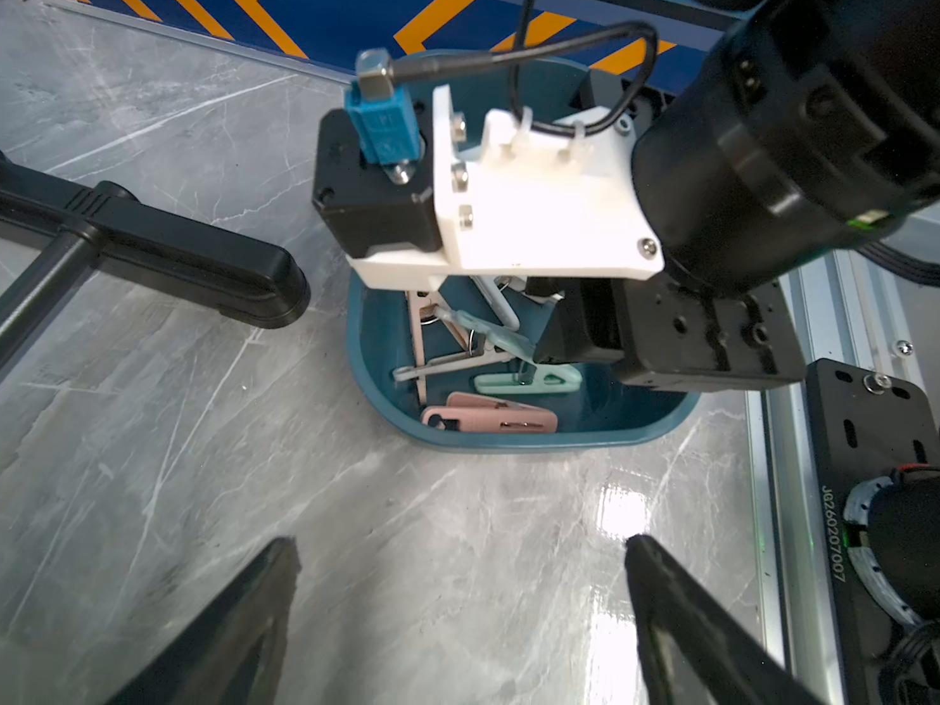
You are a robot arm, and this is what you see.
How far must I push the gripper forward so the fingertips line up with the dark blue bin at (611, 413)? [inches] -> Close to 5.0 inches.
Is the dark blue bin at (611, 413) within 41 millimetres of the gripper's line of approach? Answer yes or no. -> No.
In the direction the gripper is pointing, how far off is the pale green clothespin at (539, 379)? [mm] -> 139 millimetres in the pointing direction.
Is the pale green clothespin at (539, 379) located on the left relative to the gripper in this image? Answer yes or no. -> No.
